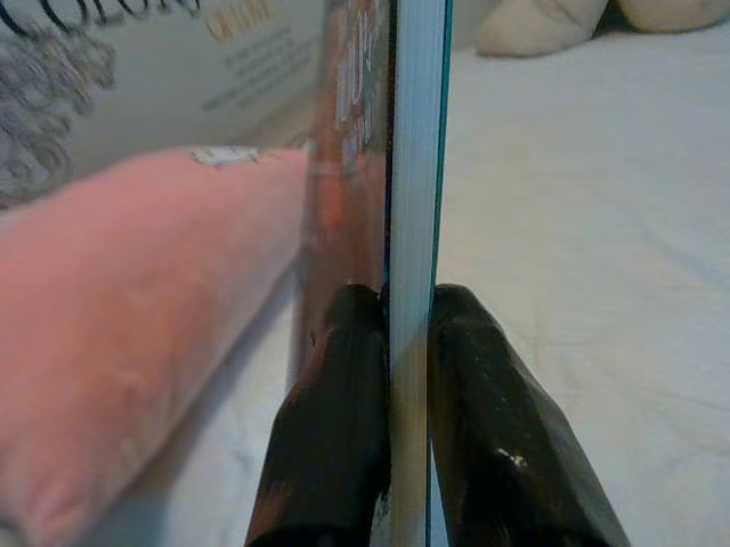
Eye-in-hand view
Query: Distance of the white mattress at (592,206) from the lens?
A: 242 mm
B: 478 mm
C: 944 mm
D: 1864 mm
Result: B
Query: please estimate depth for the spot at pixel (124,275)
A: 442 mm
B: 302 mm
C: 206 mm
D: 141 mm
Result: B
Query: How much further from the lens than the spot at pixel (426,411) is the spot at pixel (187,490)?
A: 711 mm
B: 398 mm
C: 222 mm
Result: C
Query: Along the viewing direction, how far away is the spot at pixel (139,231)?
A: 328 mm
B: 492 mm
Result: A
